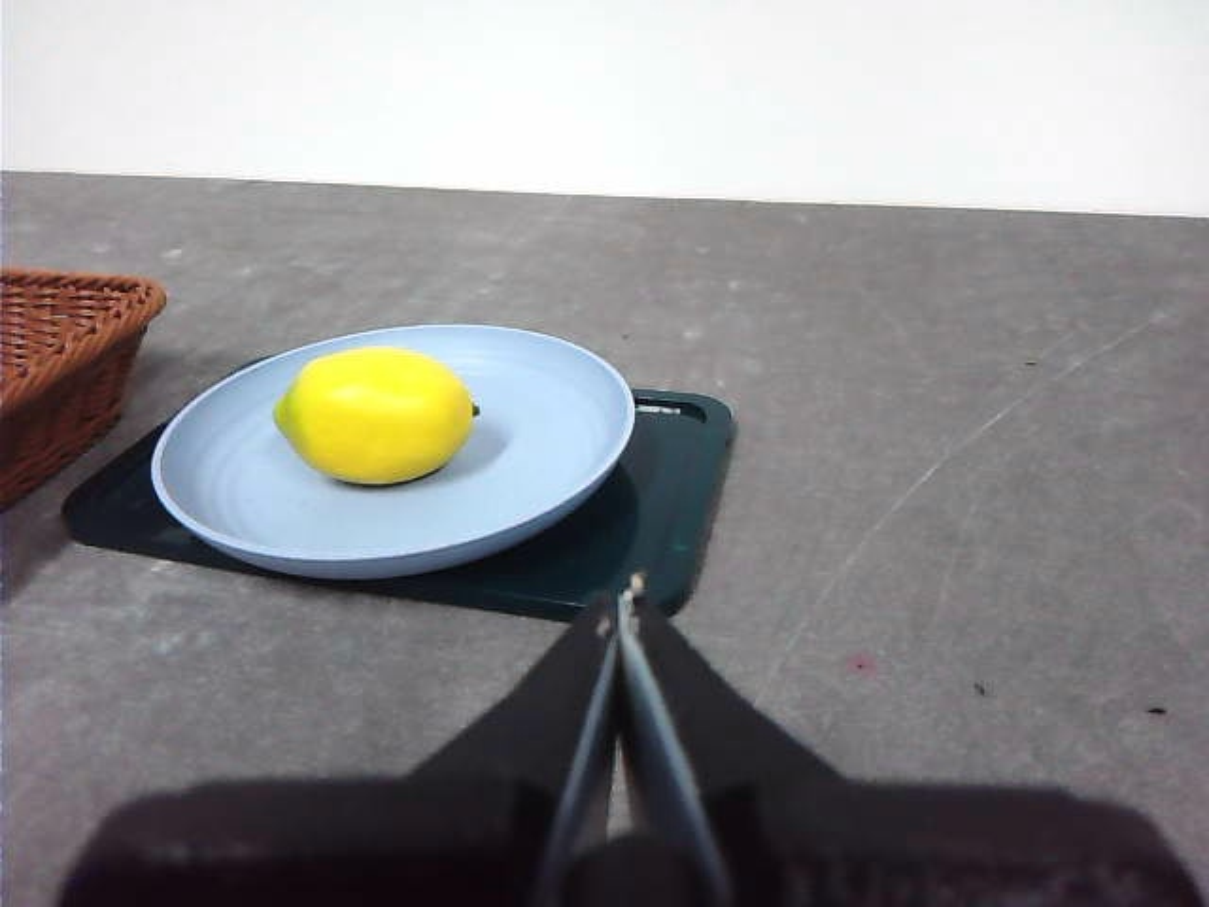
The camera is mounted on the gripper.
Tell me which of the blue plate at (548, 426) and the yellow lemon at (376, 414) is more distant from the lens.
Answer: the blue plate
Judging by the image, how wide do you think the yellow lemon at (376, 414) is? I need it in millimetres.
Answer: approximately 79 mm
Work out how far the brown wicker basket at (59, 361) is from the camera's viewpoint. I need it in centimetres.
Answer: approximately 35 cm
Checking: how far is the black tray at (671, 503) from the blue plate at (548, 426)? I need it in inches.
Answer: approximately 3 in
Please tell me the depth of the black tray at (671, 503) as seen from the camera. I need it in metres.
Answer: approximately 0.35 m
